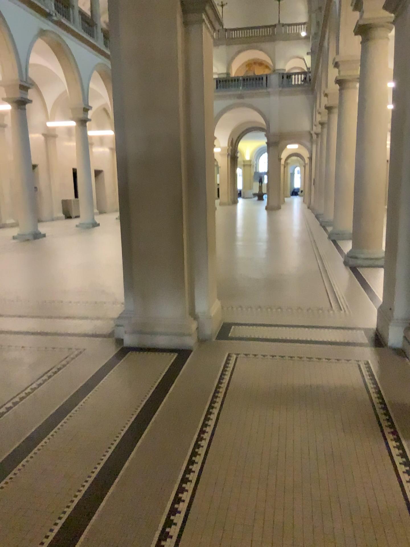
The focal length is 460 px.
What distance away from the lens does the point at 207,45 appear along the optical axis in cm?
440

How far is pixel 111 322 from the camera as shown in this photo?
16.1 feet

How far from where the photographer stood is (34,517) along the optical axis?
6.96ft

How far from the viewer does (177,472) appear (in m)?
2.46

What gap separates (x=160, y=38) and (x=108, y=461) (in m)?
3.45

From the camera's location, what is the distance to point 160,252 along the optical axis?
433cm

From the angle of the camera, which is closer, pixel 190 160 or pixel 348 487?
pixel 348 487

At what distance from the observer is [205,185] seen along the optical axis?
4.52 metres

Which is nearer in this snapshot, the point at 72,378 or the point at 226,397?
the point at 226,397

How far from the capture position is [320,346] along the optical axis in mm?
4273

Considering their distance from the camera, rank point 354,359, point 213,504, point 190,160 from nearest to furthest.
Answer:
point 213,504 → point 354,359 → point 190,160

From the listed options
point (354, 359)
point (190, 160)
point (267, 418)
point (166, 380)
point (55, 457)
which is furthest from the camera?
point (190, 160)

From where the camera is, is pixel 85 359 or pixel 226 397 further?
pixel 85 359

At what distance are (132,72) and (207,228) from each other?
1.60m

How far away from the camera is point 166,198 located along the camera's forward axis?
4234 mm

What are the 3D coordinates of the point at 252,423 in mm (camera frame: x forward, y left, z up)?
(2939, -308, -1002)

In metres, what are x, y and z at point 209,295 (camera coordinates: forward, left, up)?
(4.66, -0.05, -0.28)

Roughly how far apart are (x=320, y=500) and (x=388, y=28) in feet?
14.1

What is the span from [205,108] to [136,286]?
6.09 ft

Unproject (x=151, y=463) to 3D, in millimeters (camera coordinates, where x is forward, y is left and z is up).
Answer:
(2541, 292, -1092)

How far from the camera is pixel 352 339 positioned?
4383 millimetres

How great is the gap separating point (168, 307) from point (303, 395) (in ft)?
5.29

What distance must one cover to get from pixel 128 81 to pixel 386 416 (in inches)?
135
